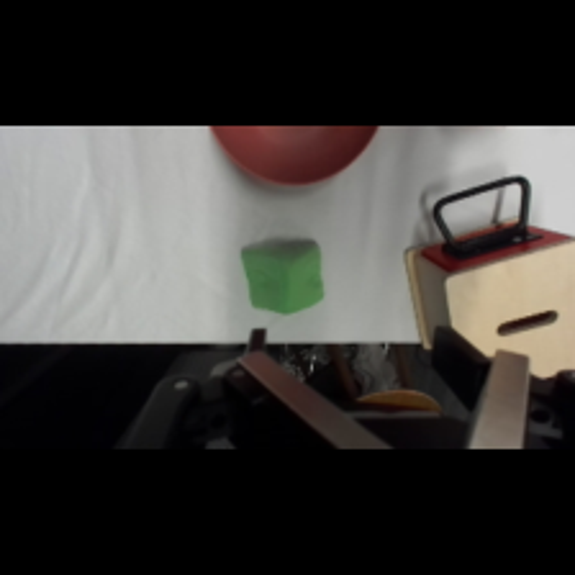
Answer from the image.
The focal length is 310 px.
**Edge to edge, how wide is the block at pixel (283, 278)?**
8.9 cm

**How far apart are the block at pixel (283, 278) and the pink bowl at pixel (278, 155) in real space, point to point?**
13.7 cm

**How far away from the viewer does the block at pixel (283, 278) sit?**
37.0 cm

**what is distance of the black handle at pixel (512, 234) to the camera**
33.5 cm

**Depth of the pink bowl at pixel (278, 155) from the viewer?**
33.9 cm

